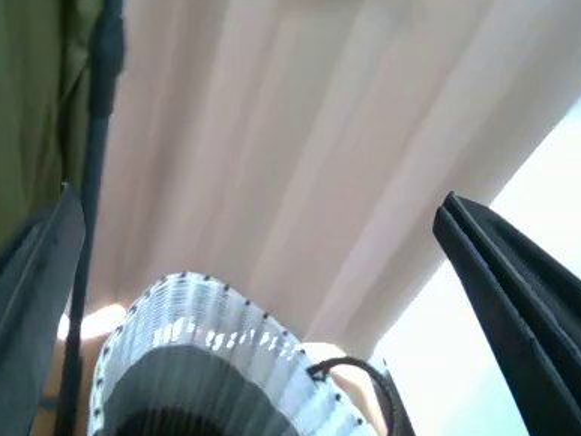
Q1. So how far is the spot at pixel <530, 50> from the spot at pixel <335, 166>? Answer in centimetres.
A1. Around 33.8 centimetres.

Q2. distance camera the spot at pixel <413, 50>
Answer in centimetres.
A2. Around 76.4 centimetres.

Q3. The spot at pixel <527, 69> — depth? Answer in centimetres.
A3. Around 80.0 centimetres.

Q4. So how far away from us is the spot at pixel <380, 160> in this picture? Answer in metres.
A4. Around 0.897 metres.

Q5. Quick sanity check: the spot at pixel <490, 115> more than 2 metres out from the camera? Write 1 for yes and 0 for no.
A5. 0

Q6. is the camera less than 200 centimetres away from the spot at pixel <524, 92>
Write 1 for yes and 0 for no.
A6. 1

